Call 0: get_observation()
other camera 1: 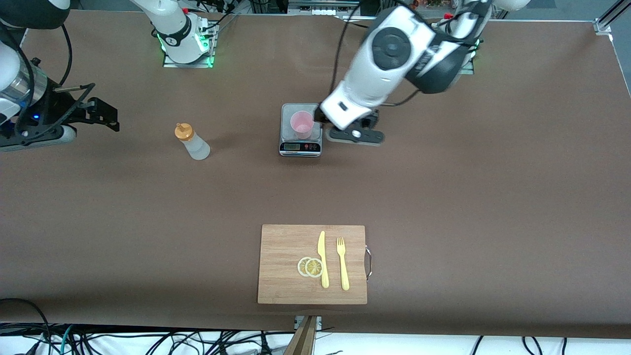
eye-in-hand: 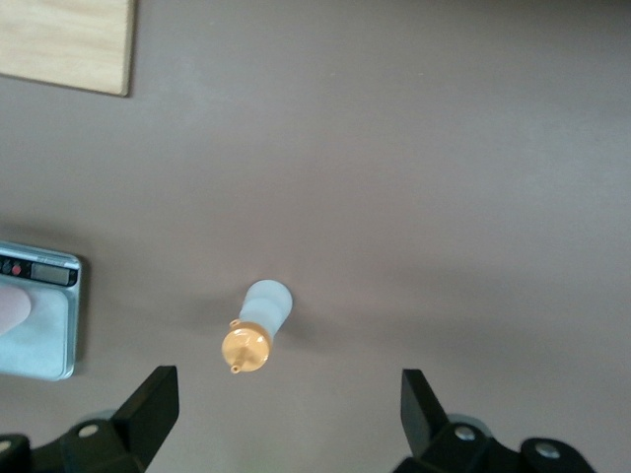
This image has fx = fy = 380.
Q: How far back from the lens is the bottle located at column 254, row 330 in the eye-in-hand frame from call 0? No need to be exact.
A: That's 43 cm.
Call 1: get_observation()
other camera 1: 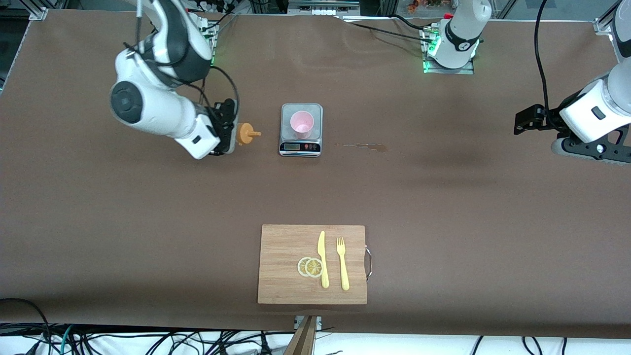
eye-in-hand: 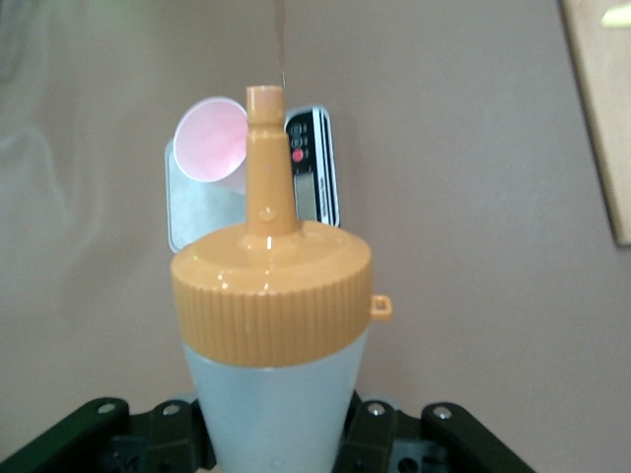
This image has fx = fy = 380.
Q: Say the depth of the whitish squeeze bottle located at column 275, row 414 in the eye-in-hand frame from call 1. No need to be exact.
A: It's 9 cm away.
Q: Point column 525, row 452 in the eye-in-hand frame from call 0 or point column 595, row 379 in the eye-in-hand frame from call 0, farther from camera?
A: The more distant is point column 595, row 379 in the eye-in-hand frame from call 0.
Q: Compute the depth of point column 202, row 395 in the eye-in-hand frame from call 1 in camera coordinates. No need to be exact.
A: I'd say 10 cm.
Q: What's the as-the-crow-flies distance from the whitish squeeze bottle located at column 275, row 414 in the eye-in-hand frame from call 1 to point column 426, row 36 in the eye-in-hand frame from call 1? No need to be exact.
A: They're about 42 cm apart.
